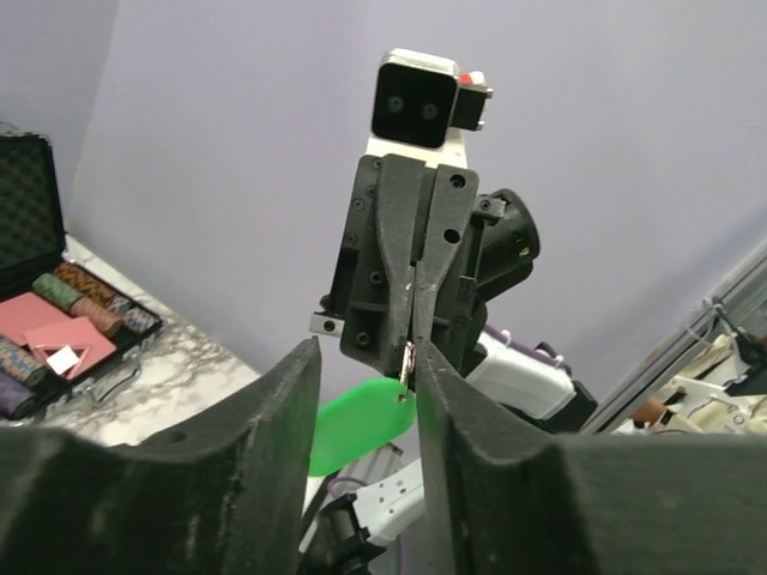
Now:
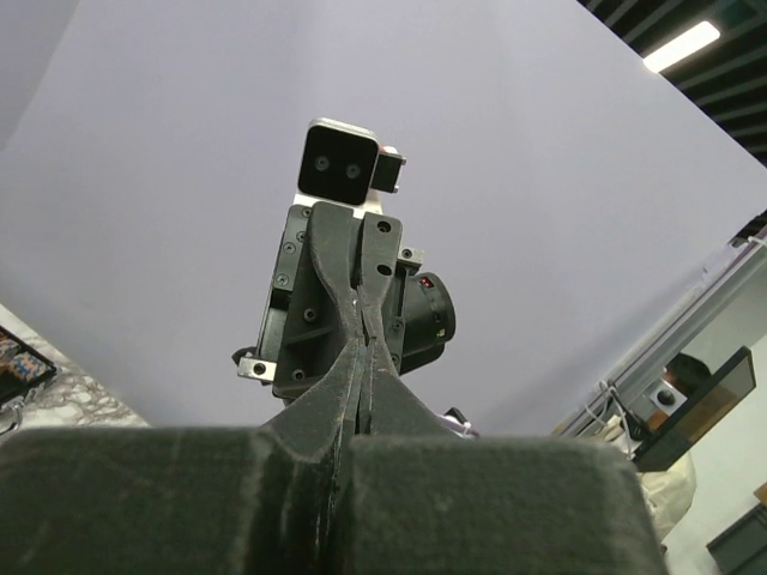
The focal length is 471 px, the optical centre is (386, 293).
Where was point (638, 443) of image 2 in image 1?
[748, 366]
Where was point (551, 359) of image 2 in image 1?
[645, 279]
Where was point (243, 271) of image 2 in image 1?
[316, 214]
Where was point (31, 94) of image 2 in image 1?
[103, 64]
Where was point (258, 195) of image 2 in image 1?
[321, 136]
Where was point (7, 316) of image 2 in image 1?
[117, 277]
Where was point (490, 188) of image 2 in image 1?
[567, 95]
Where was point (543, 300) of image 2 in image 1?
[634, 215]
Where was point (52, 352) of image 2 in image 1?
[158, 306]
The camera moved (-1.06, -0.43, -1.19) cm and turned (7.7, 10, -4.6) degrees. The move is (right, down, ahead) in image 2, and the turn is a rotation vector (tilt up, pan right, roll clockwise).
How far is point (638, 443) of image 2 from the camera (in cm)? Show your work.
Same point in image 1: (748, 366)
Lens distortion: small
With the camera's turn undone = (748, 366) rotated by (-7.7, -10, 4.6) degrees = (632, 445)
Disparity in x = 632 − 638 = -6 px, too small to triangulate
Depth ≈ 58.0 cm
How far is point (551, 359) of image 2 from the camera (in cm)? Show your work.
Same point in image 1: (645, 279)
Lens distortion: small
With the camera's turn undone = (645, 279) rotated by (-7.7, -10, 4.6) degrees = (546, 358)
Disparity in x = 546 − 551 = -5 px, too small to triangulate
Depth ≈ 73.4 cm
